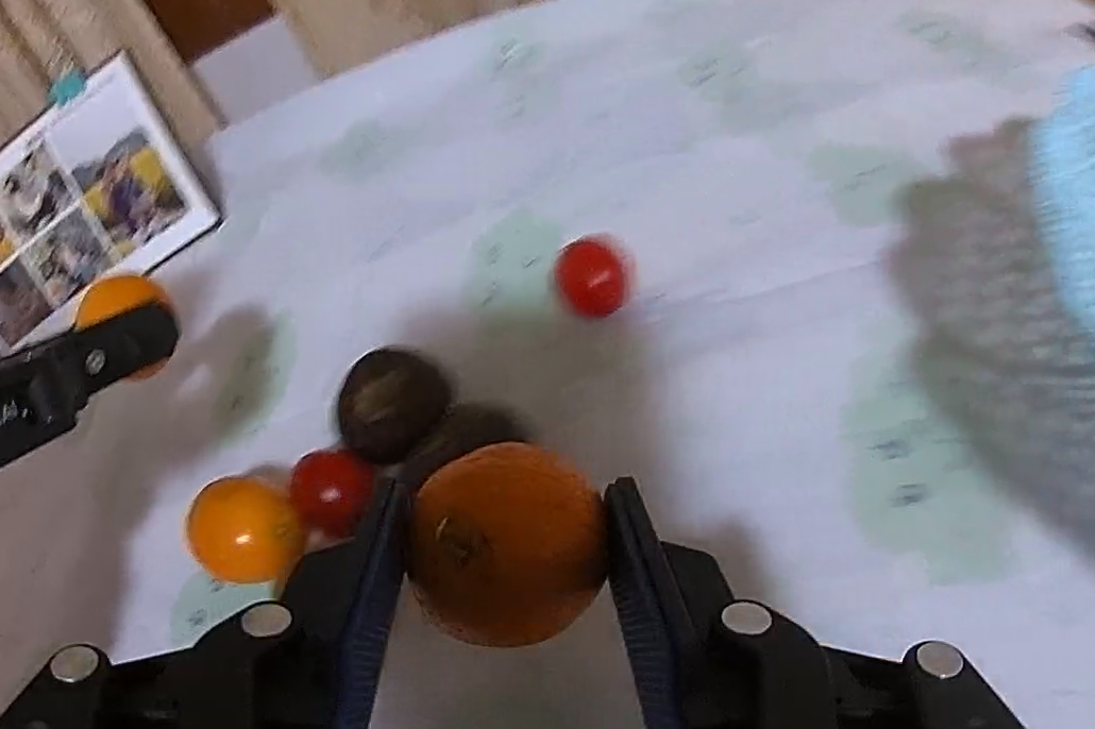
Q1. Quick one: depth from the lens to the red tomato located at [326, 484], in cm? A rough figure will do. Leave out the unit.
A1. 19

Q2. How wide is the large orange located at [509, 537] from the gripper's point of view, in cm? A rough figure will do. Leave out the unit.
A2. 3

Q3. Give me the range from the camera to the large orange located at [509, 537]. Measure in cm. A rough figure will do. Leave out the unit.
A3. 10

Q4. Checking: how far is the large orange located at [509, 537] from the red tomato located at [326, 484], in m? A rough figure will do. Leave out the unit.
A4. 0.10

